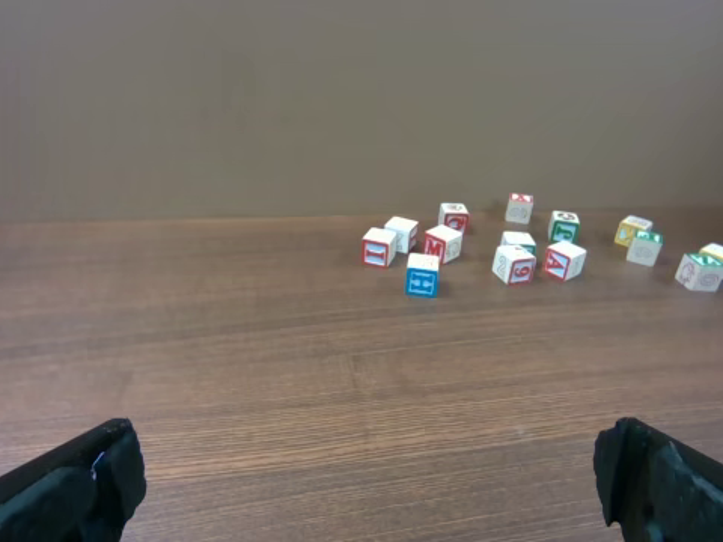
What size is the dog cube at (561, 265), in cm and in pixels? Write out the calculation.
Physical size ≈ 4.1 cm
Endpoints: (557, 279), (569, 242)
Apparent size = √((569 - 557)² + (279 - 242)²) = 39 px
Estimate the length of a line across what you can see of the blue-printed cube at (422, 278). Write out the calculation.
Physical size ≈ 3.9 cm
Endpoints: (421, 295), (424, 254)
Apparent size = √((424 - 421)² + (295 - 254)²) = 41 px
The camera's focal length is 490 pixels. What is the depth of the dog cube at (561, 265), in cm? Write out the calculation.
Distance from the camera = focal length · physical size / apparent size = 490 · 4.1 / 39 = 51.5 cm
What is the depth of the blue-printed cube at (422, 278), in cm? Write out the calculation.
Distance from the camera = focal length · physical size / apparent size = 490 · 3.9 / 41 = 46.6 cm
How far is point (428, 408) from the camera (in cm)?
34.4
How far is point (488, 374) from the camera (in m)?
0.379
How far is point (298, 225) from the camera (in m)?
0.594
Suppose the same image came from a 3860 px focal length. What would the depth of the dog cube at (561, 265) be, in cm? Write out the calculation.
Distance from the camera = focal length · physical size / apparent size = 3860 · 4.1 / 39 = 405.8 cm
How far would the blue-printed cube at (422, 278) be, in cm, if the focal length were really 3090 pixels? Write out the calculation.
Distance from the camera = focal length · physical size / apparent size = 3090 · 3.9 / 41 = 293.9 cm
